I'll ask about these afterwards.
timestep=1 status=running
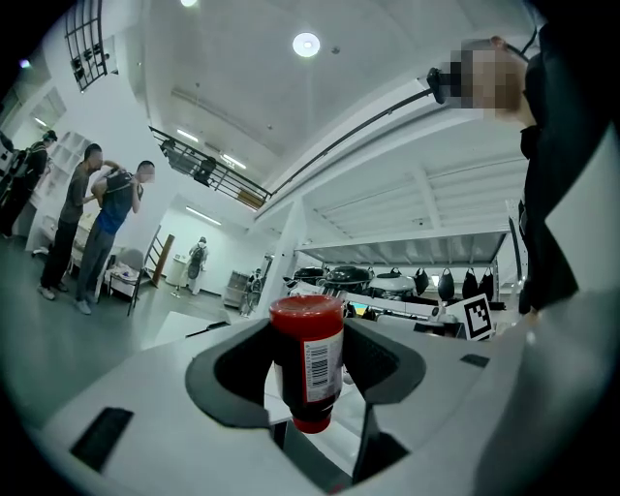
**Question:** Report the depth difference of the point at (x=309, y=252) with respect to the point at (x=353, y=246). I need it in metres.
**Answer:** About 0.56 m.

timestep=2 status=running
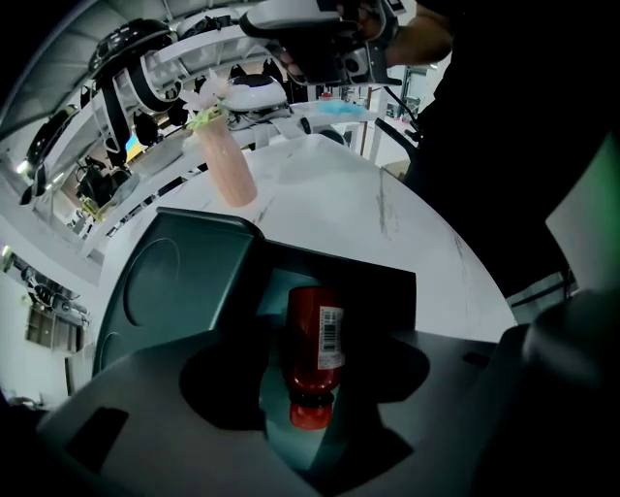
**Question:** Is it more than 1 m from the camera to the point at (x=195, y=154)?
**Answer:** No.

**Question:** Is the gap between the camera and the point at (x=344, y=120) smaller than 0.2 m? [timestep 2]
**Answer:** No.

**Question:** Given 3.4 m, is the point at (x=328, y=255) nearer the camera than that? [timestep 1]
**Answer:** Yes.

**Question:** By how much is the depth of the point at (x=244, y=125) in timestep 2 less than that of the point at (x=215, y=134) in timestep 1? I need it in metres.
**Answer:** 4.02 m.

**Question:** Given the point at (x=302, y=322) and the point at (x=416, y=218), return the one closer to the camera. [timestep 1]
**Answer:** The point at (x=302, y=322).

